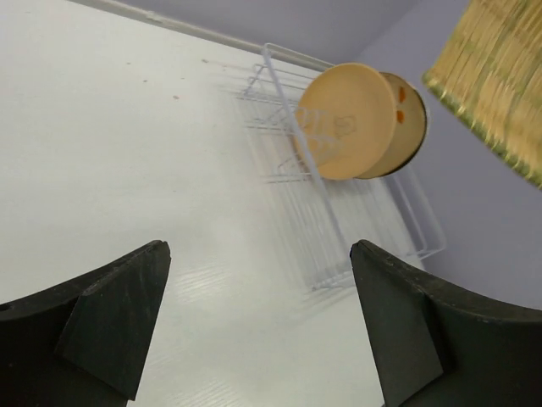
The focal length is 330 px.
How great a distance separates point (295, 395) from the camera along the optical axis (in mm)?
429

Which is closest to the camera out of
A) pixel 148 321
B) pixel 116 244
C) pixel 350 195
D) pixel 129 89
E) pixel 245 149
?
pixel 148 321

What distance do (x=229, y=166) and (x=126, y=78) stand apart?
191 millimetres

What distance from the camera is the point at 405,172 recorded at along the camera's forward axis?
2.750 feet

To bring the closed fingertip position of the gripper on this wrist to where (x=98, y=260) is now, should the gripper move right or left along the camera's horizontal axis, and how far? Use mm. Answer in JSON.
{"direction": "left", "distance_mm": 179}

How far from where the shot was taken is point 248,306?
0.44m

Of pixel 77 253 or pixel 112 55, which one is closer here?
pixel 77 253

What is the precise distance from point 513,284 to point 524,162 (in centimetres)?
60.2

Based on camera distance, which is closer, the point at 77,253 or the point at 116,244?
the point at 77,253

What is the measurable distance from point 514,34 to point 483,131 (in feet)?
0.21

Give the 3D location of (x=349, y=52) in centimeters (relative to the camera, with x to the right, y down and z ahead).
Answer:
(20.3, -41.8, 88.1)

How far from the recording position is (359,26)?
31.33 inches

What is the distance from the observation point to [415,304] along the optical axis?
0.08 metres

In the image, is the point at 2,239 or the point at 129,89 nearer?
the point at 2,239

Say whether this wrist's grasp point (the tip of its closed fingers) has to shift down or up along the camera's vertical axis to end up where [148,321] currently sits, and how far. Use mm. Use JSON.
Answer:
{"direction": "down", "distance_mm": 27}

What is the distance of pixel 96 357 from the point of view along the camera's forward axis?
0.09 meters

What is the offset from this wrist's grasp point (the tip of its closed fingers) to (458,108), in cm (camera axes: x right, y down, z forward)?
(12.9, -8.3, 7.0)

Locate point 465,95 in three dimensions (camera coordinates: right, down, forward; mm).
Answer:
(127, -75, 217)

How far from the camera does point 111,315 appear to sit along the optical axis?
9.8 cm

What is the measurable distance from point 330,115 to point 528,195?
44.0 cm

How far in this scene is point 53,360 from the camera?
0.240ft

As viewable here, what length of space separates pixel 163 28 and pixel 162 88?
13.8 centimetres

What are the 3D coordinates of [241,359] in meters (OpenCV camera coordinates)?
(-0.039, 0.185, 0.403)

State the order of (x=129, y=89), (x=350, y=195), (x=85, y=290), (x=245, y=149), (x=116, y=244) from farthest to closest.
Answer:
(x=350, y=195)
(x=245, y=149)
(x=129, y=89)
(x=116, y=244)
(x=85, y=290)

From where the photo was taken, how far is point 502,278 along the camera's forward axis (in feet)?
2.34

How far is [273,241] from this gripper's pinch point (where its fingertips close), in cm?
36.8

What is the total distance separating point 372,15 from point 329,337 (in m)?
0.72
